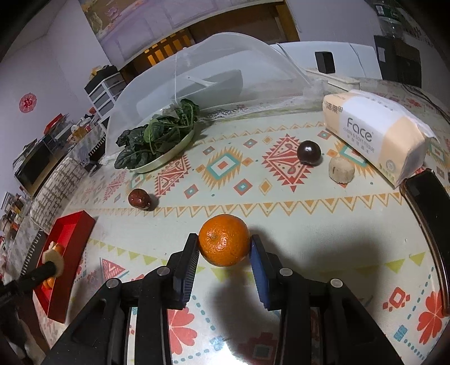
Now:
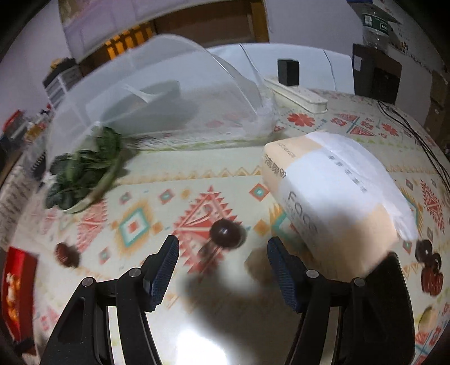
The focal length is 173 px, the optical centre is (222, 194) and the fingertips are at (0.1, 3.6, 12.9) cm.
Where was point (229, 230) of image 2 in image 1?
[312, 148]
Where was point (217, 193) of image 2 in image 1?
[293, 137]
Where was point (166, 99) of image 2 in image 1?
[234, 81]
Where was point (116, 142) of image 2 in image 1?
[194, 112]
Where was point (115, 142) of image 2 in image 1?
[193, 112]
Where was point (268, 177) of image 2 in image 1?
[330, 118]
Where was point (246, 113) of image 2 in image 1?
[303, 86]
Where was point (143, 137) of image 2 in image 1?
[217, 111]
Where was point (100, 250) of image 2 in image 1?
[185, 188]
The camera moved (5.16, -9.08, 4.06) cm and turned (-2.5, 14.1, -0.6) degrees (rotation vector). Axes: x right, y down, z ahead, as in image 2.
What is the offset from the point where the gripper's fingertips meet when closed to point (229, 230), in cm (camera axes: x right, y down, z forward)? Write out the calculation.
Match in image 1: (312, 148)
Lens distortion: too large to triangulate
Depth ≈ 14.2 cm
Right of the camera = (x - centre x) × depth / focal length = (229 - 222) × 14.2 / 173 = 0.6 cm
Down from the camera = (y - centre y) × depth / focal length = (230 - 194) × 14.2 / 173 = 3.0 cm
Offset = (right, down, depth) - fingertips = (0.6, 3.0, 14.2) - (0.1, 3.6, 12.9) = (0.5, -0.6, 1.3) cm
Between the fingers? maybe
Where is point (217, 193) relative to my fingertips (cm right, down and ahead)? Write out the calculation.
Match in image 1: (293, 137)
Lens distortion: too large to triangulate
Depth ≈ 20.0 cm
Right of the camera = (x - centre x) × depth / focal length = (217 - 222) × 20.0 / 173 = -0.6 cm
Down from the camera = (y - centre y) × depth / focal length = (193 - 194) × 20.0 / 173 = -0.1 cm
Offset = (right, down, depth) - fingertips = (-0.6, -0.1, 20.0) - (0.1, 3.6, 12.9) = (-0.7, -3.7, 7.1) cm
Between the fingers? no
